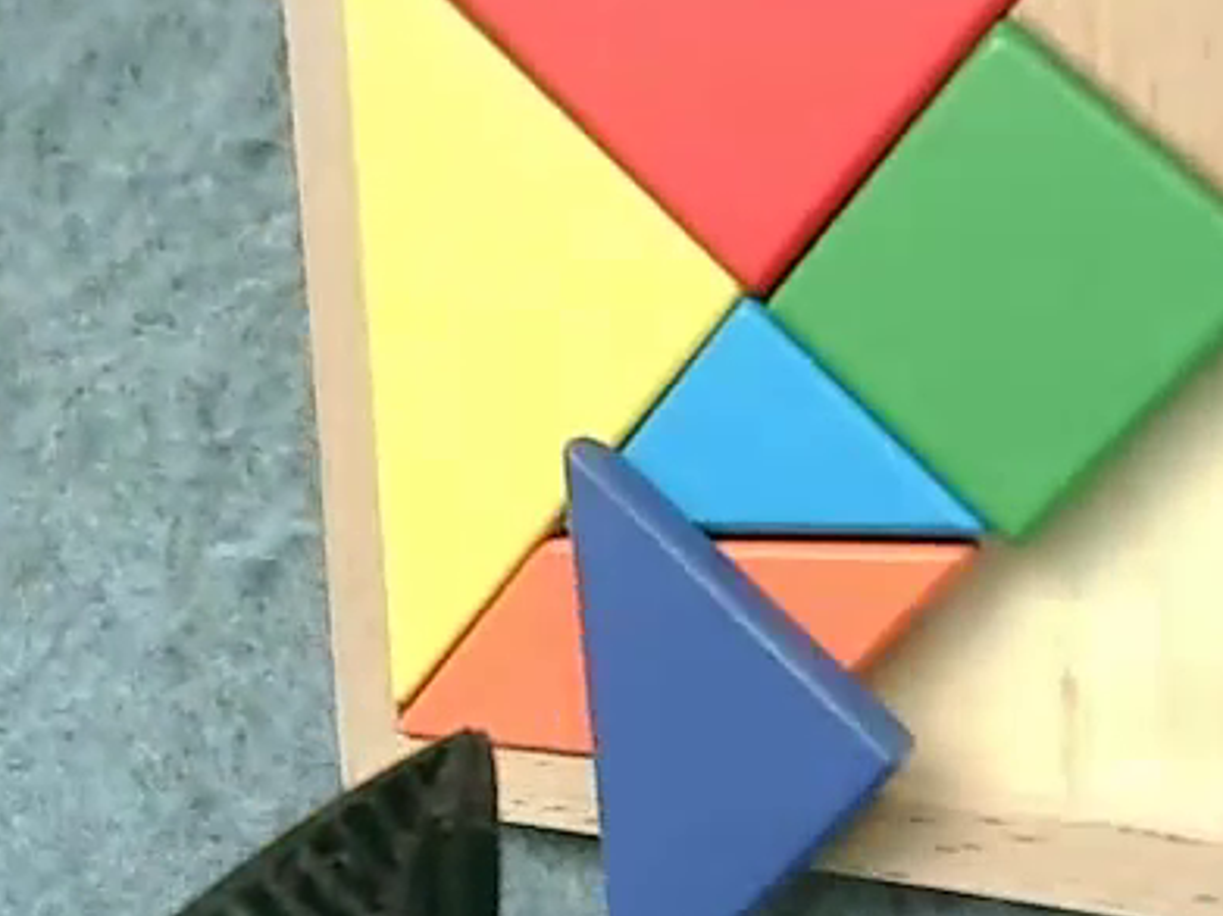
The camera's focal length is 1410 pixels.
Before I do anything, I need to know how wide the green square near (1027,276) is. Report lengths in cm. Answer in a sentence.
The green square near (1027,276) is roughly 3.4 centimeters across.
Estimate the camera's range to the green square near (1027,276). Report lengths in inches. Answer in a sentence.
The green square near (1027,276) lies at roughly 5.2 inches from the camera.
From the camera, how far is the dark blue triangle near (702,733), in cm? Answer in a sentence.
The dark blue triangle near (702,733) has a depth from the camera of 14.4 centimeters.
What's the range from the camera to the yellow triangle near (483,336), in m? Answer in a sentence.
From where the picture was taken, the yellow triangle near (483,336) is about 0.162 meters away.
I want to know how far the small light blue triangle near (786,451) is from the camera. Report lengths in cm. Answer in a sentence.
Looking through the camera, the small light blue triangle near (786,451) is about 14.6 centimeters away.
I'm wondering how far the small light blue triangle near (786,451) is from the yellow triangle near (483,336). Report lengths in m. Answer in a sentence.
The real-world distance between the yellow triangle near (483,336) and the small light blue triangle near (786,451) is approximately 0.039 meters.
